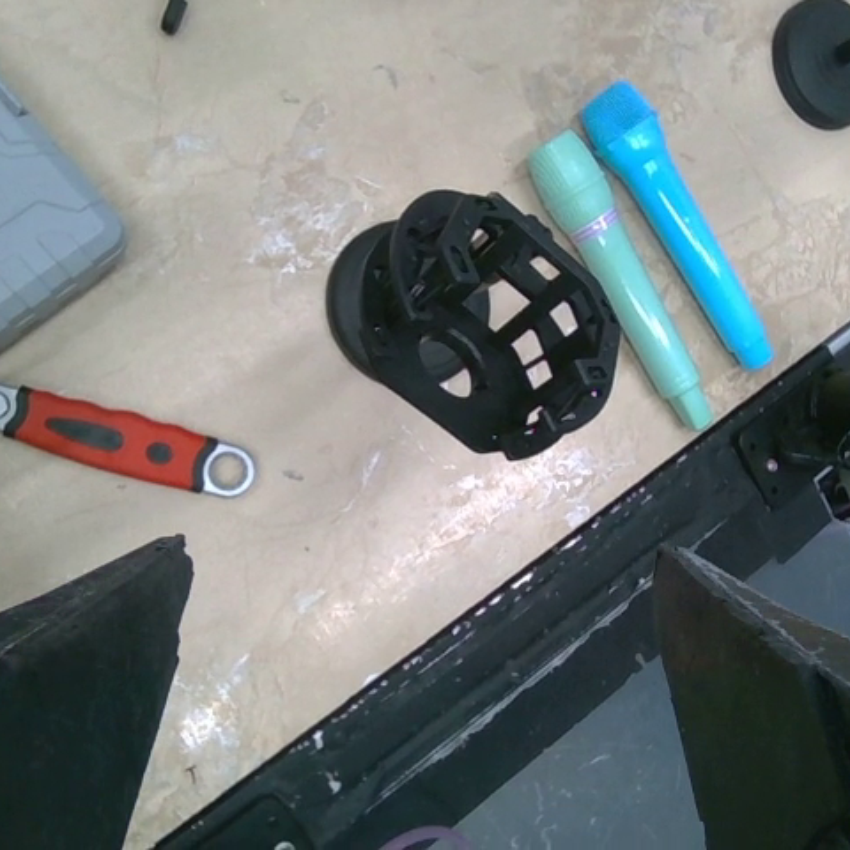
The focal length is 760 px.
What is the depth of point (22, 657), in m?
0.087
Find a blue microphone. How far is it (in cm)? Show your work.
Position in the image: (620, 123)
Endpoints: (604, 90), (746, 368)
Size in the image = √((746 − 604)² + (368 − 90)²) = 312 px
Actual size ≈ 23.2 cm
Depth = focal length × actual size ÷ size in the image = 760 × 23.2 ÷ 312 = 56.5 cm
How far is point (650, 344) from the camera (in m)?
0.546
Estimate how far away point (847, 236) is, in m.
0.655
